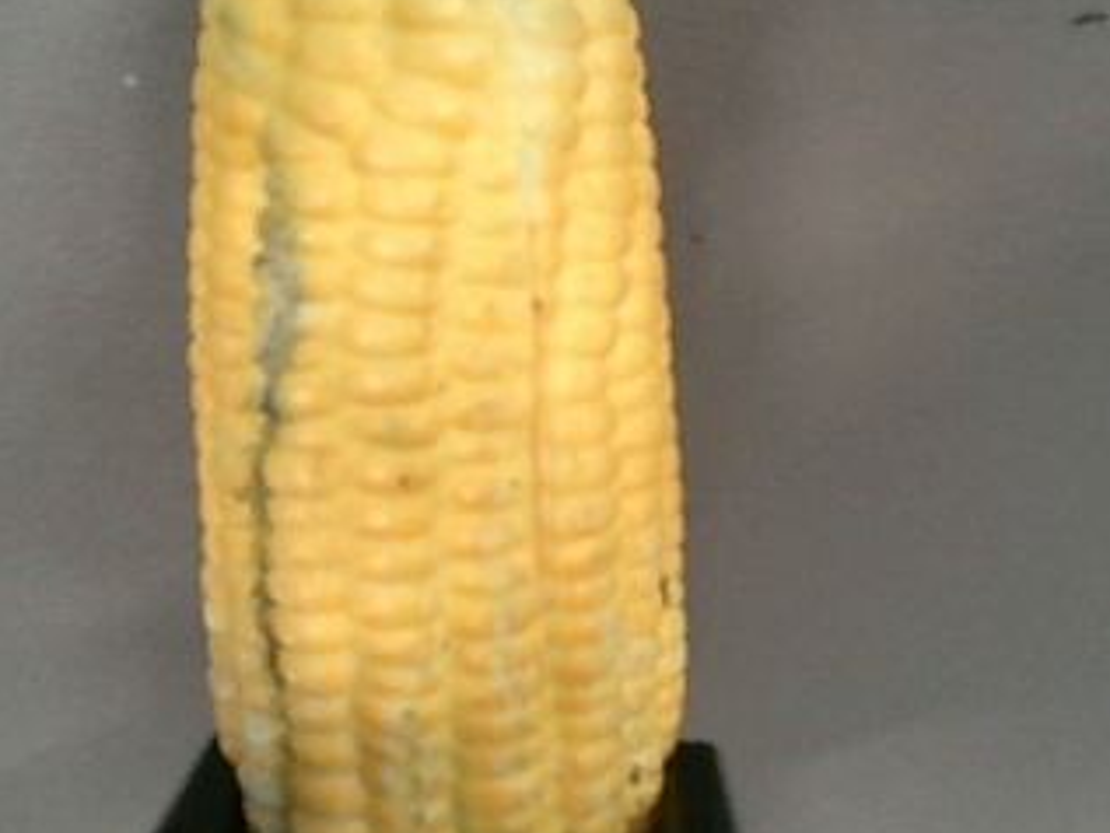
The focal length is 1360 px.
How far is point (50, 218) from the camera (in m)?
0.147
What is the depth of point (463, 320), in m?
0.121
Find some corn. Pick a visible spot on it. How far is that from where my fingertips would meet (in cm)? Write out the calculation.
Where the fingertips would meet: pixel (469, 817), depth ≈ 16.4 cm
Corn: pixel (428, 274), depth ≈ 12.0 cm
Ahead = object depth − fingertip depth = 12.0 − 16.4 = -4.4 cm
Right of the fingertips ≈ -0.1 cm
Down from the fingertips ≈ -6.4 cm
Distance = √(ahead² + right² + down²) = √((-4.4)² + (-0.1)² + (-6.4)²) = 7.8 cm
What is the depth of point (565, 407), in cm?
12.5
